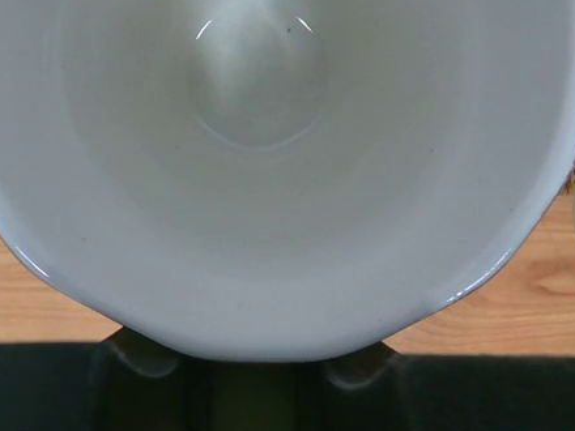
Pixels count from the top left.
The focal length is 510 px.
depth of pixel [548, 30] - 8 centimetres
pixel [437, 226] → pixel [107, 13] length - 7 centimetres
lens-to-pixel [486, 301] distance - 22 centimetres
